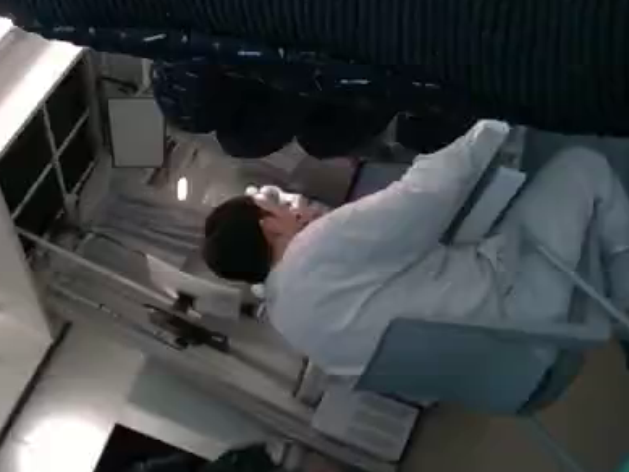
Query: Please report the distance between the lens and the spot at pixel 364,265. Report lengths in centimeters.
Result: Estimated at 112.9 centimeters.
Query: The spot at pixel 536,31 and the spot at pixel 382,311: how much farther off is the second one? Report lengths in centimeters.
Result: by 107.0 centimeters
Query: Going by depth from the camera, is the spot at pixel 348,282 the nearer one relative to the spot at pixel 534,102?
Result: No.
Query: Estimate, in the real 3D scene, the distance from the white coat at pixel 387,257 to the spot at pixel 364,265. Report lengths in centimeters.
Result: Around 4.1 centimeters, point to point.
